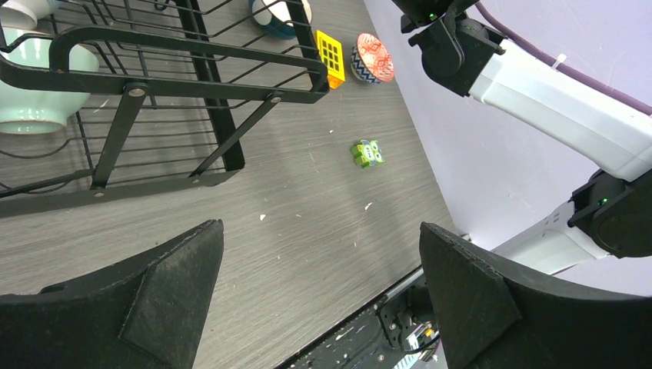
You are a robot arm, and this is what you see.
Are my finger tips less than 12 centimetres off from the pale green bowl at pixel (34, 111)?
no

